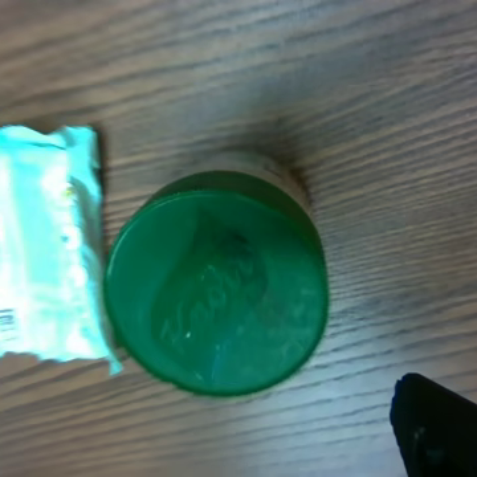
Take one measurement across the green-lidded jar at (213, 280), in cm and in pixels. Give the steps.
Physical size ≈ 6.4 cm
Opposite edges: (109, 316), (321, 245)
Size in the image = √((321 - 109)² + (316 - 245)²) = 224 px
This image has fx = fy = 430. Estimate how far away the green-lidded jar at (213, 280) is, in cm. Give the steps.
Depth = focal length · physical size / size in the image = 430 · 6.4 / 224 = 12.3 cm
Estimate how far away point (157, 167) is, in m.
0.201
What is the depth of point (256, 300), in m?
0.118
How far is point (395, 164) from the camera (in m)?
0.180
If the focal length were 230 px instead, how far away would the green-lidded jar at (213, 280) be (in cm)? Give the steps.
Depth = focal length · physical size / size in the image = 230 · 6.4 / 224 = 6.6 cm
